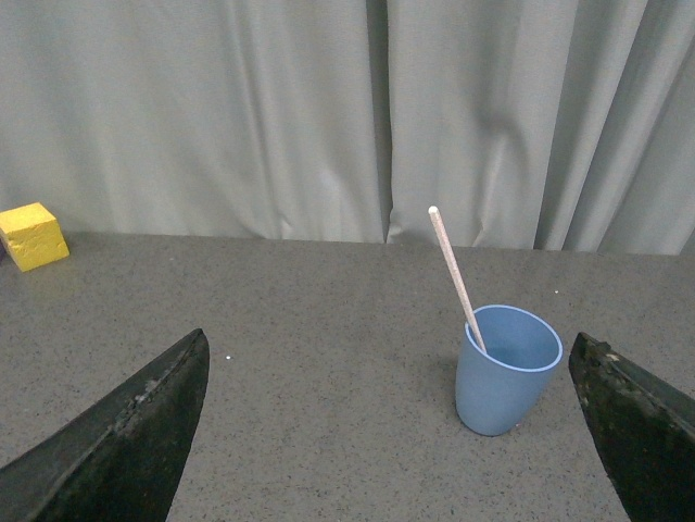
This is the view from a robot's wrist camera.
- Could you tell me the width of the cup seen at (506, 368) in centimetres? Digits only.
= 7.1
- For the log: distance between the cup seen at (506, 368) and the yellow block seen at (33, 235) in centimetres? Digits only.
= 59.2
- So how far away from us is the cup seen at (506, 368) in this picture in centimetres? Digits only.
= 32.4
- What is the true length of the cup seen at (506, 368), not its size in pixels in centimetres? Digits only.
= 11.8
